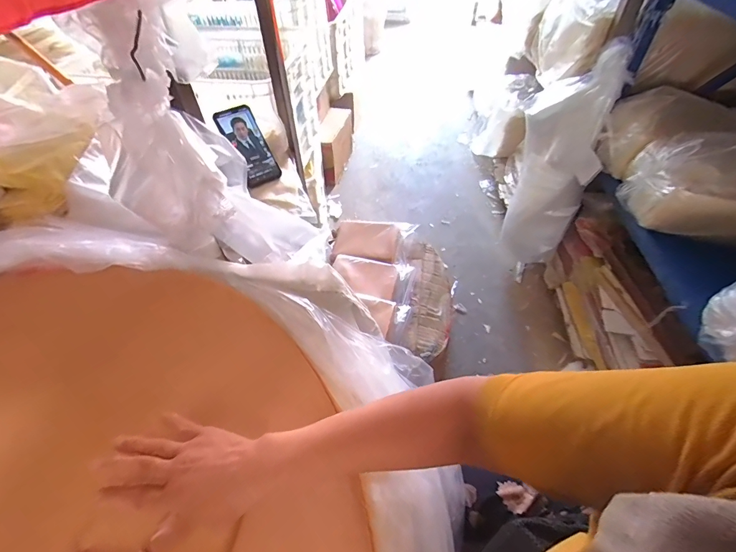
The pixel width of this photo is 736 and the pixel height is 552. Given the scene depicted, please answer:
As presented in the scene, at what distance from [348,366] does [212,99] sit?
0.783 meters

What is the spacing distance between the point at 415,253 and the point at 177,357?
79.1 centimetres

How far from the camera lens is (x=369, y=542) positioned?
1.215 feet

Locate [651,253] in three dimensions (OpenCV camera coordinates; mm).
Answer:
(635, -50, 808)

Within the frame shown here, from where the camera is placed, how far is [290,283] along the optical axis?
20.34 inches

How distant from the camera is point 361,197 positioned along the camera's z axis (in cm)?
169.7

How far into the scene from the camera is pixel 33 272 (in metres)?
0.555

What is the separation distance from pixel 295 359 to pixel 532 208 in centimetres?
93.2

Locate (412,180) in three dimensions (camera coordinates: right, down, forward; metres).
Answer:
(0.217, -0.464, 1.761)

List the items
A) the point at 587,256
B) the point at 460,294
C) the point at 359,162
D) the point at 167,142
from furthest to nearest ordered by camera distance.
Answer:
the point at 359,162
the point at 460,294
the point at 587,256
the point at 167,142

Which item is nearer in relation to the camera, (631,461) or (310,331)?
(631,461)

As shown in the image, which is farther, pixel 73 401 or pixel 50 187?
pixel 50 187

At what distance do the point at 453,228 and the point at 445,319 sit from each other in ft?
1.887

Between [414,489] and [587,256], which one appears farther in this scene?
[587,256]

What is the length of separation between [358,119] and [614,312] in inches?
61.14

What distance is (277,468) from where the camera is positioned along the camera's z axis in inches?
12.76

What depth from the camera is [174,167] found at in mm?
371

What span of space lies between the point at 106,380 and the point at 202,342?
12.9 centimetres

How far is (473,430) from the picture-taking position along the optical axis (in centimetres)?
30.3

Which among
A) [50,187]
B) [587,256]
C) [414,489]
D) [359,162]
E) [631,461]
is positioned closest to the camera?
[631,461]

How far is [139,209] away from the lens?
37.1 centimetres

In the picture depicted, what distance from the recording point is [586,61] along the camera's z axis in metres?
0.958

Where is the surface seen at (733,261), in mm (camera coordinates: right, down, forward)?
(741, -30, 731)
